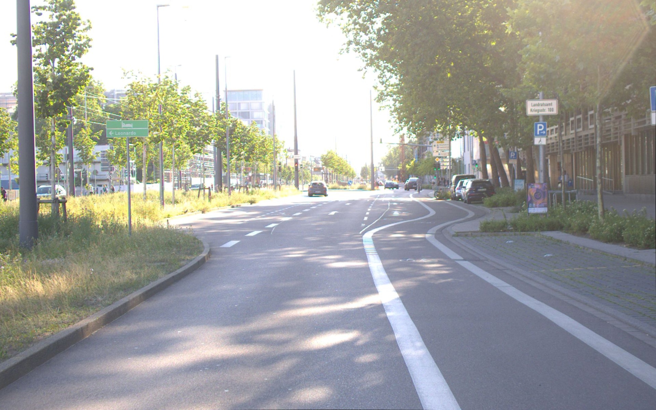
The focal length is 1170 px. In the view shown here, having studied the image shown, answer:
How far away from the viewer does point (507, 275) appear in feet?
64.0

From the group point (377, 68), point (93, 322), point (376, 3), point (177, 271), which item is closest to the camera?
point (93, 322)

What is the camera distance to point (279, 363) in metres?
9.99

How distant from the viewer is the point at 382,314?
13.4 metres

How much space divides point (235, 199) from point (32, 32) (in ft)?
128

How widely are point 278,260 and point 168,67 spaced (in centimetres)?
2644

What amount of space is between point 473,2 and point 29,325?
127 feet

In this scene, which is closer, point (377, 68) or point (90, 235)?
point (90, 235)

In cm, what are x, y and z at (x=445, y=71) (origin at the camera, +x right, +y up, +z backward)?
(527, 567, -5167)

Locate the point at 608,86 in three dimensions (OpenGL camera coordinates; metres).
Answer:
(6.85, 2.75, -28.38)

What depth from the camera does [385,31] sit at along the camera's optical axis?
5243 cm

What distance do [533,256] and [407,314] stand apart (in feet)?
35.2

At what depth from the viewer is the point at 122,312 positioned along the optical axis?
13.0 m

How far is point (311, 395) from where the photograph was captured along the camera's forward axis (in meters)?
8.48

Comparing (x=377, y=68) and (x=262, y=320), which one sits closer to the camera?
(x=262, y=320)

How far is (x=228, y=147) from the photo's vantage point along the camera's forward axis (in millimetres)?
73280

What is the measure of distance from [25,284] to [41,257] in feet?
14.5

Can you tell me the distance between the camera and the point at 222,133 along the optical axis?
204ft

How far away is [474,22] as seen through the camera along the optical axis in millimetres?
51514

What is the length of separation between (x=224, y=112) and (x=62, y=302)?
59.8 metres

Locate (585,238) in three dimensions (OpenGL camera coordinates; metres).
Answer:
(6.13, -0.88, -27.61)

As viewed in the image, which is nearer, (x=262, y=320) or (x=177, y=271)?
(x=262, y=320)

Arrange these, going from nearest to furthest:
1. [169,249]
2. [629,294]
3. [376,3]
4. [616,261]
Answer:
1. [629,294]
2. [616,261]
3. [169,249]
4. [376,3]
